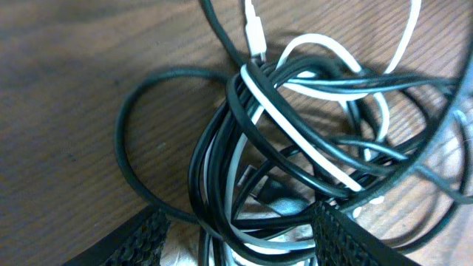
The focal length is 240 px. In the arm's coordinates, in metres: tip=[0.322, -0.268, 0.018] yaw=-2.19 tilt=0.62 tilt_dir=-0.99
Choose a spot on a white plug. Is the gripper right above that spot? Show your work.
White plug: at (253, 29)
Where the gripper would land: (235, 217)
Error right in the image ≈ 0.014 m
Error up in the image ≈ 0.094 m
Image right, in the arm's axes = (cos(yaw), sin(yaw)) = (cos(-2.19), sin(-2.19)) = (-0.580, -0.814)
Image up, in the arm's axes = (-sin(yaw), cos(yaw)) = (0.814, -0.580)
Move = error right × image right + error up × image up = 0.014 × (-0.580, -0.814) + 0.094 × (0.814, -0.580) = (0.068, -0.066) m
New position = tip + move = (0.322, -0.268) + (0.068, -0.066) = (0.390, -0.334) m
Length of the move = √(0.068² + (-0.066)²) = 0.095 m
Lined up (within 0.02 m)? 0.095 ≥ 0.02, so no
